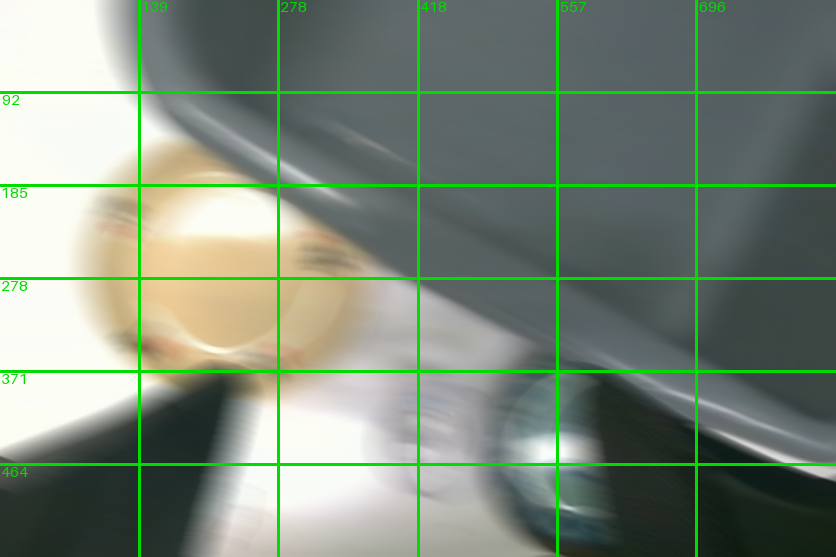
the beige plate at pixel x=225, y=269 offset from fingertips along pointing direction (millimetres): 151
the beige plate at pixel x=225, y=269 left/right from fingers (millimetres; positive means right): -114
